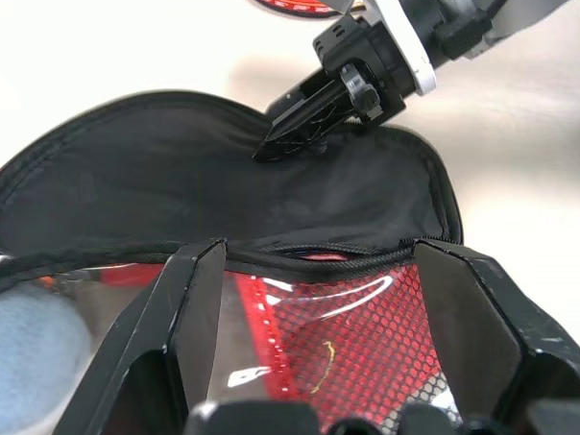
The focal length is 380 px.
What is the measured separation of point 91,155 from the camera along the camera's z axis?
0.742 ft

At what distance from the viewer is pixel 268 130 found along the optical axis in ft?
0.838

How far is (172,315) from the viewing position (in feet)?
0.213

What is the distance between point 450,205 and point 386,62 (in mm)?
91

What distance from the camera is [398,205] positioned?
22.6 cm

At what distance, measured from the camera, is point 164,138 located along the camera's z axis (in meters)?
0.246

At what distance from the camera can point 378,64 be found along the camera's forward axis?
199 millimetres

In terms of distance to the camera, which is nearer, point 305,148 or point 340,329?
point 340,329

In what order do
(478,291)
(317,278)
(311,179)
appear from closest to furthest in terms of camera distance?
(478,291), (317,278), (311,179)

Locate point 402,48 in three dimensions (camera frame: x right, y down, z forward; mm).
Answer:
(57, -86, 190)

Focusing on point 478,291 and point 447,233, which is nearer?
point 478,291

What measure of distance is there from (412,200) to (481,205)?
4.3 centimetres

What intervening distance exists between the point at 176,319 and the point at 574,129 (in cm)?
30.5

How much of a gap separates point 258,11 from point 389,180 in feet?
0.894

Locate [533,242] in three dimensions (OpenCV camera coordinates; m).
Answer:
(0.138, 0.014, 0.213)

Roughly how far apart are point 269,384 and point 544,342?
0.415 ft

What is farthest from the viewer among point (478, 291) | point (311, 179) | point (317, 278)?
point (311, 179)

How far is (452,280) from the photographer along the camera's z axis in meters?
0.082

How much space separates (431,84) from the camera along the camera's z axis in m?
0.200

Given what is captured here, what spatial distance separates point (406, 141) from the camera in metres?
0.253

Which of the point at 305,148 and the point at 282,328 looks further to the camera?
the point at 305,148

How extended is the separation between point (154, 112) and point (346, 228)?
0.496 feet

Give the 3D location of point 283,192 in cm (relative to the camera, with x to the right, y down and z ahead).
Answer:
(-0.4, -1.5, 23.5)
